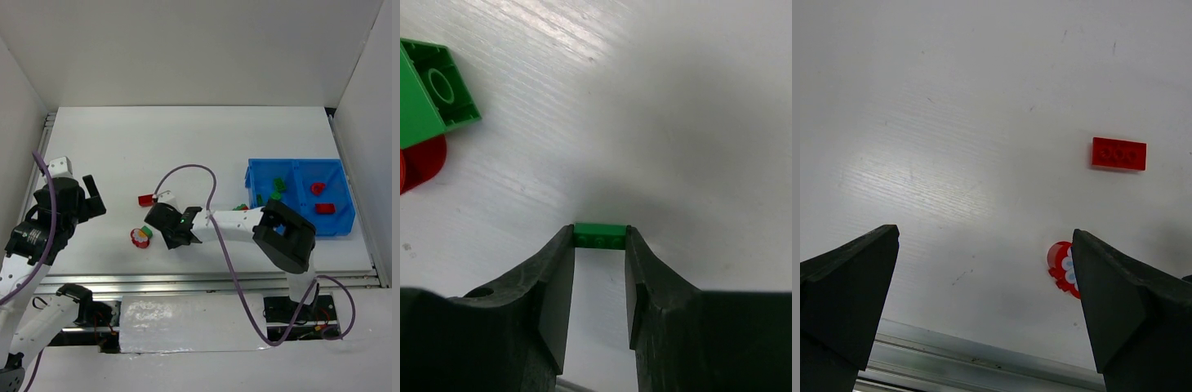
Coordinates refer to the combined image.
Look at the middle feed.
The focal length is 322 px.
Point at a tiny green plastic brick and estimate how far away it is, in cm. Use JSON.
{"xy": [600, 236], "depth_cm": 14.4}
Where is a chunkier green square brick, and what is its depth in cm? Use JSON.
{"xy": [413, 86], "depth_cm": 10.3}
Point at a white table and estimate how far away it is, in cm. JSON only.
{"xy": [736, 122], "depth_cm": 13.6}
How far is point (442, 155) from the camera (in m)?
0.141
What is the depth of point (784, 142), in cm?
13.8
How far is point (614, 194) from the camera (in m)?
0.148
